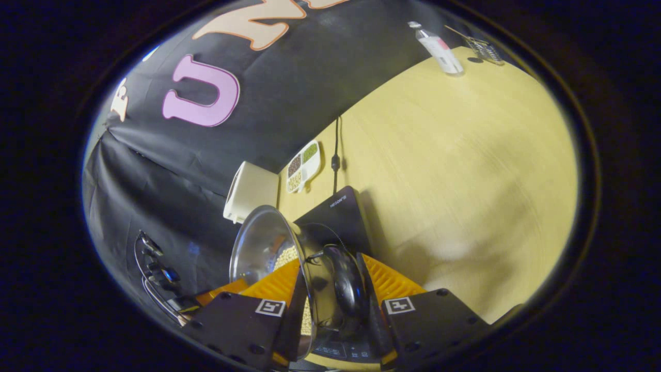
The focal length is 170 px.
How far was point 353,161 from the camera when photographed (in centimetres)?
36.2

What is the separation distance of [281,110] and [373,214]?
1.370ft

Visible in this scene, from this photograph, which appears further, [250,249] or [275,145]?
[275,145]

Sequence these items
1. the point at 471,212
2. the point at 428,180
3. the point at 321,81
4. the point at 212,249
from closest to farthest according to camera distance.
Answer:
the point at 471,212 < the point at 428,180 < the point at 321,81 < the point at 212,249

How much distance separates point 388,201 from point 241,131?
50.0 centimetres

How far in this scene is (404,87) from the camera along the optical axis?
325 millimetres

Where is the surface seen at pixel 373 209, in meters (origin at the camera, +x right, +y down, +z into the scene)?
(0.072, 0.038, 0.277)

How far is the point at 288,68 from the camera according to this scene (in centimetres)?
31.3

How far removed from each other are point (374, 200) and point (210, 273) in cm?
81.6

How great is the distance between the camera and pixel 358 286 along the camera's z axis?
0.088 metres

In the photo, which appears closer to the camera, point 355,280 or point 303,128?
point 355,280

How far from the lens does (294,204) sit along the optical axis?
0.475 meters

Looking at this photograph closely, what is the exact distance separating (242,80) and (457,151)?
52.6 cm

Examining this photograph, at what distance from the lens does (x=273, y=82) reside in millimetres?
342

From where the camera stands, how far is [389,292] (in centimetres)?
7.6

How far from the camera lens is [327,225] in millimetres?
257

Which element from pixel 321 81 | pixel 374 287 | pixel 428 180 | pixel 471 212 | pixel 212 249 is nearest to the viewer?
pixel 374 287

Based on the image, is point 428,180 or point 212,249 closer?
point 428,180

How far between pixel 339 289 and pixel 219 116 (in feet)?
1.877

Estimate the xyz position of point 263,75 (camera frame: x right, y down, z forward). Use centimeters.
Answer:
(-18.2, -34.9, 31.4)

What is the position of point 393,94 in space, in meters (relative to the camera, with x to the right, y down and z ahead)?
(0.165, -0.287, 0.347)

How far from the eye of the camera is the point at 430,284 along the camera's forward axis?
0.500ft

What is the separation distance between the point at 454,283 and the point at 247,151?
2.231ft
